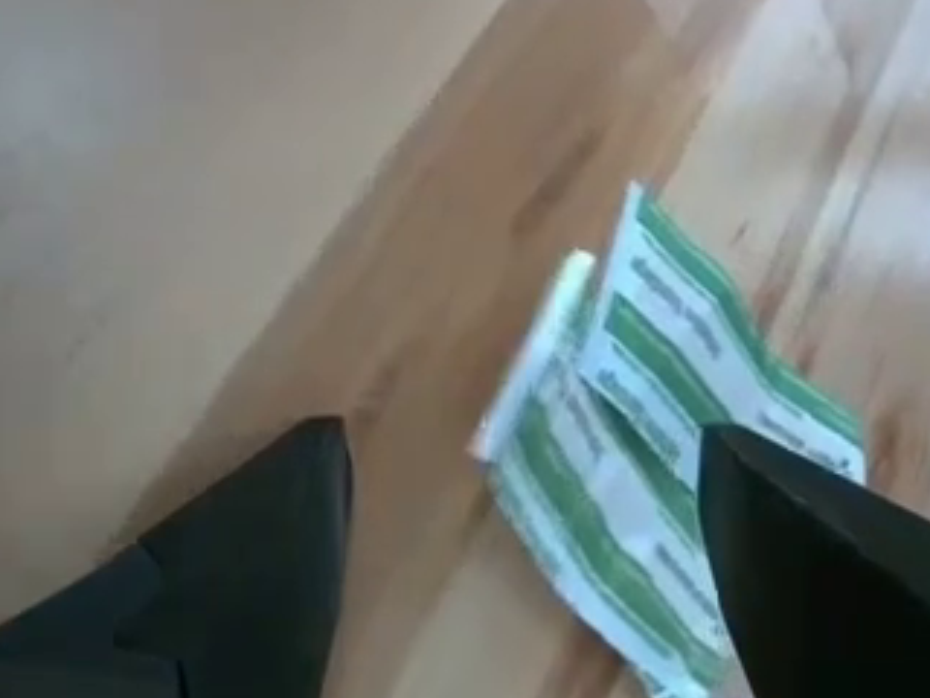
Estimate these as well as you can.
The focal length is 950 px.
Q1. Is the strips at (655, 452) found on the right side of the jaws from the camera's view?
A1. Yes.

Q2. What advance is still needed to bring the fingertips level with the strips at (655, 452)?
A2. The approach depth from the fingertips to the strips at (655, 452) is about 3.3 cm.

